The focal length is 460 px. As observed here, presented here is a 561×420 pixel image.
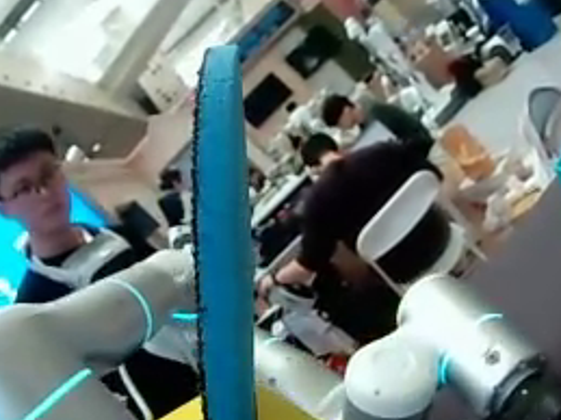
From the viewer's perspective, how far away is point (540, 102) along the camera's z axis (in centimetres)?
150.3

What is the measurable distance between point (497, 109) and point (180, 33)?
5422 mm

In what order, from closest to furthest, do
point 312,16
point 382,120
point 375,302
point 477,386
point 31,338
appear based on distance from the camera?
point 31,338 → point 477,386 → point 375,302 → point 382,120 → point 312,16

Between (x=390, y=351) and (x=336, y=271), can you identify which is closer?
(x=390, y=351)

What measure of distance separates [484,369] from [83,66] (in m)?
7.841

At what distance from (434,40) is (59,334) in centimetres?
540.5

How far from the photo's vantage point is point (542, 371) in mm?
388

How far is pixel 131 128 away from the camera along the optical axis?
7.475m

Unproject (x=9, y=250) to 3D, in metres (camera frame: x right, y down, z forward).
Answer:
(-0.961, 0.140, 1.419)

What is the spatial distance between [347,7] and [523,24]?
3.089 metres

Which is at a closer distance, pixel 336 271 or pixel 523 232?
pixel 523 232

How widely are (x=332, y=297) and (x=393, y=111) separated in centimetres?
131.9

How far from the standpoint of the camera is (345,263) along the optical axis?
236.2 centimetres

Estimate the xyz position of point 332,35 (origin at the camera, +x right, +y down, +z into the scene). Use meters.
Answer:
(0.833, -2.680, 6.655)

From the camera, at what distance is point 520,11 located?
12.700 feet

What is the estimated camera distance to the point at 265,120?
23.689 feet

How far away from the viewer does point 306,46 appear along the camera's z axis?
679.1 cm

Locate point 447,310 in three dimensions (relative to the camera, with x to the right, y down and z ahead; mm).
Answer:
(190, 112, 484)

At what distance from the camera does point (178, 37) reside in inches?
284.43

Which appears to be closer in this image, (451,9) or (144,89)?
(451,9)

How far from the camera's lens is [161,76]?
7.338 meters

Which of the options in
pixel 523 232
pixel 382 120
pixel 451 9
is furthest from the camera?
pixel 451 9

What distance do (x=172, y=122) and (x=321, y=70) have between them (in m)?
2.553
